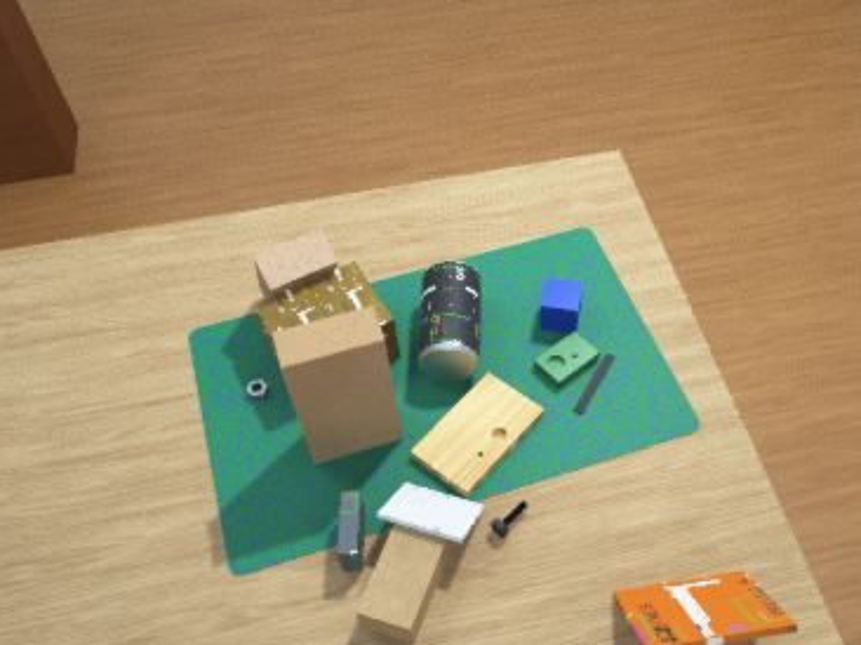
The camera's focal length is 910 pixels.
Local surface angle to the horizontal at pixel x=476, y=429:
0 degrees
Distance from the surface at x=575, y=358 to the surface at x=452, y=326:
139 mm
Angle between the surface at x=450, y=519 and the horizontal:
35 degrees
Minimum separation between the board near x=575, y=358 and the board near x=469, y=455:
35 mm
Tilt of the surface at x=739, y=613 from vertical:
45 degrees
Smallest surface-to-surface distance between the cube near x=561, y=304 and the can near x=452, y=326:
65 mm
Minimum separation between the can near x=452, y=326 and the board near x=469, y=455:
10 mm
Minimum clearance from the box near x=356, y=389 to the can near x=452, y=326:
41 mm
